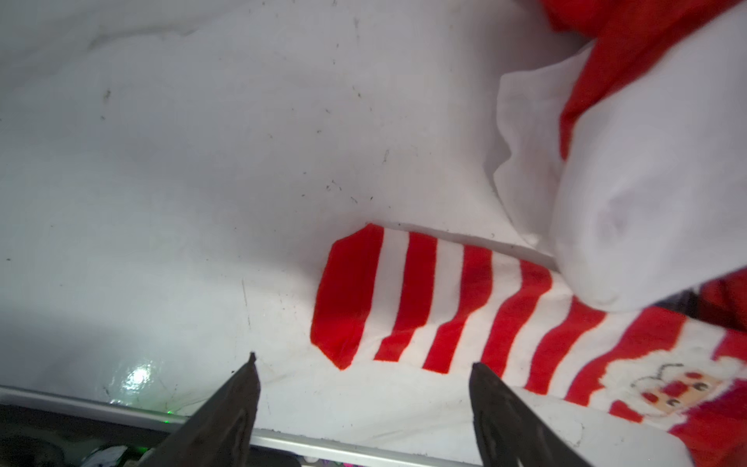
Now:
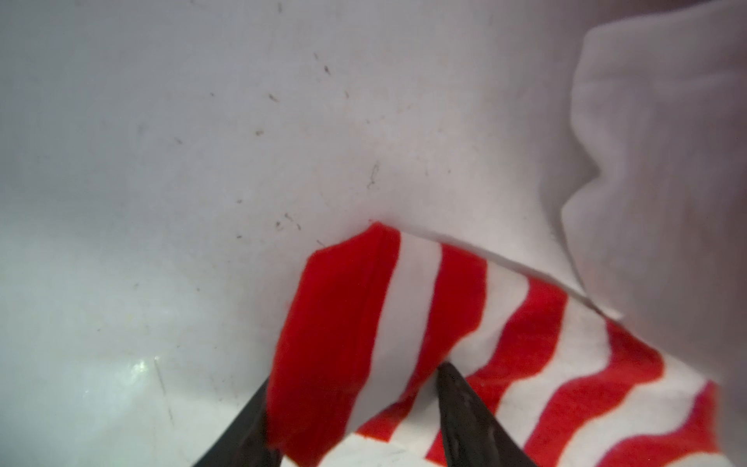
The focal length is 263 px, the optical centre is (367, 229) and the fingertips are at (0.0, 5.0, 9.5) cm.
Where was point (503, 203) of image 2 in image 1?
[463, 173]
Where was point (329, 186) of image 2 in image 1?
[359, 163]
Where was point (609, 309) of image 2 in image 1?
[528, 235]
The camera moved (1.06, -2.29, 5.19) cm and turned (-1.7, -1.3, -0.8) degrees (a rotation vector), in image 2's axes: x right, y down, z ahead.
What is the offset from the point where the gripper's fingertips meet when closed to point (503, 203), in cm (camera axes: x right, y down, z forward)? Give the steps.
In image 1: (463, 173)
Lens distortion: small, but non-square pixels can throw off triangulation
Depth ≈ 7.9 cm
Right of the camera = (x − centre x) × depth / focal length = (503 − 367) × 7.9 / 263 = 4.1 cm
Down from the camera = (y − centre y) × depth / focal length = (203 − 229) × 7.9 / 263 = -0.8 cm
From the fingertips = (right, down, depth) − fingertips = (4.1, -0.8, 7.9) − (0.0, 5.0, 9.5) = (4.1, -5.8, -1.6) cm
Is that point where the fingertips would close? no
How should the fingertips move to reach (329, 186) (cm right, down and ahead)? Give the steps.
In image 1: (359, 163)
Lens distortion: small
Without the rotation = (359, 163) rotated by (1.7, 1.3, 0.8) degrees = (366, 155)
Disparity in x = 366 − 329 = 37 px
Pixels from centre = 366 − 367 = -1 px
Depth = (focal length × move right − pixels from centre × move ahead) / disparity = (263 × 1.06 − (-1) × 5.19) / 37 = (278.78 − (-5.19)) / 37 = 283.97 / 37 = 7.7 cm
Right of the camera = (x − centre x) × depth / focal length = (329 − 367) × 7.7 / 263 = -1.1 cm
Down from the camera = (y − centre y) × depth / focal length = (186 − 229) × 7.7 / 263 = -1.3 cm
From the fingertips = (right, down, depth) − fingertips = (-1.1, -1.3, 7.7) − (0.0, 5.0, 9.5) = (-1.1, -6.3, -1.8) cm
Is that point where the fingertips would close? no
